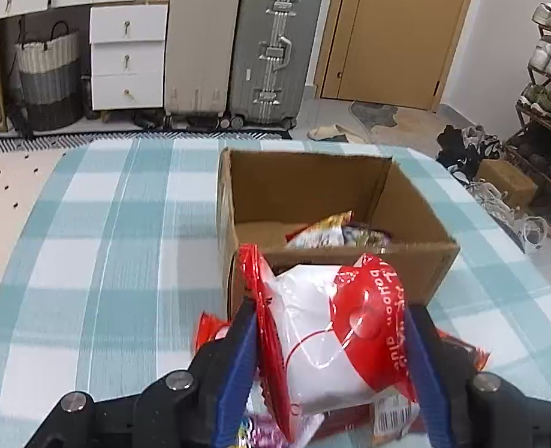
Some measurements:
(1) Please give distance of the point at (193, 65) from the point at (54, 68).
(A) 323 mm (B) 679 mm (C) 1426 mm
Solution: (B)
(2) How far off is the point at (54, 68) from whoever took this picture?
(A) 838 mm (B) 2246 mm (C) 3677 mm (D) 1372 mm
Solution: (D)
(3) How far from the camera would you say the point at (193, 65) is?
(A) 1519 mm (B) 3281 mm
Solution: (A)
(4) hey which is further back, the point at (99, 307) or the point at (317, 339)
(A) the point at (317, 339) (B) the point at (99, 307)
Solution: (B)
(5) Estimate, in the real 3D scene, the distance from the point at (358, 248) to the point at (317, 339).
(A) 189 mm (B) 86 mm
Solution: (A)
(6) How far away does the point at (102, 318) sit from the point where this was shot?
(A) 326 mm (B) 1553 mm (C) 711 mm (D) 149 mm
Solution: (A)
